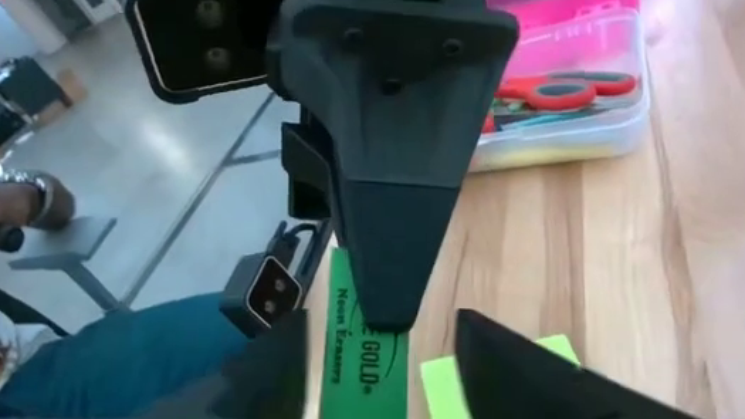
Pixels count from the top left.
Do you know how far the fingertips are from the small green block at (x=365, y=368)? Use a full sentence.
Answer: The small green block at (x=365, y=368) is located 11 mm from the end effector's fingertips.
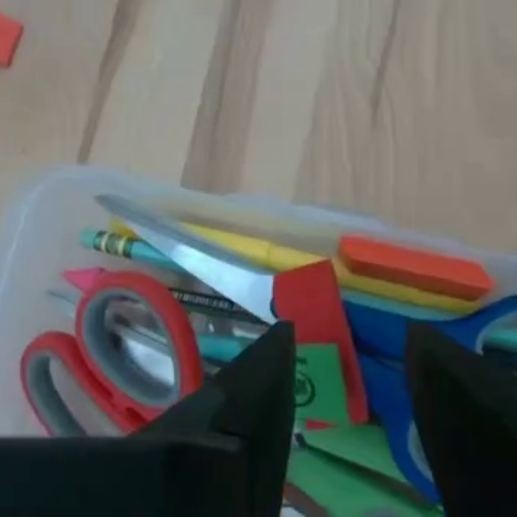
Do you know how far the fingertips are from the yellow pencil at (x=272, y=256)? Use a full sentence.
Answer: The yellow pencil at (x=272, y=256) is located 56 mm from the end effector's fingertips.
